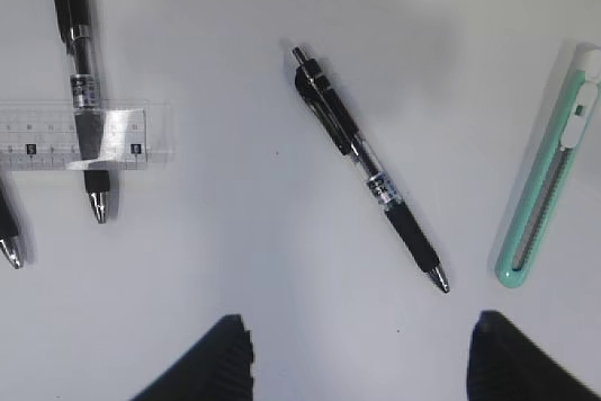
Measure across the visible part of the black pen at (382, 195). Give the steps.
True size ~ 14.6 cm
Edges: (293, 53), (443, 292)
Size in pixels = sqrt((443 - 293)**2 + (292 - 53)**2) = 282 px
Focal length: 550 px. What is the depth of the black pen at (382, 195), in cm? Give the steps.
Distance = focal length * true size / size in pixels = 550 * 14.6 / 282 = 28.5 cm
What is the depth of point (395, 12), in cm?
28.0
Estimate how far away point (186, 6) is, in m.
0.28
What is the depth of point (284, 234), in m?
0.29
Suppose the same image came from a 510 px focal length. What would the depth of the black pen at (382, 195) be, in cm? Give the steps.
Distance = focal length * true size / size in pixels = 510 * 14.6 / 282 = 26.4 cm
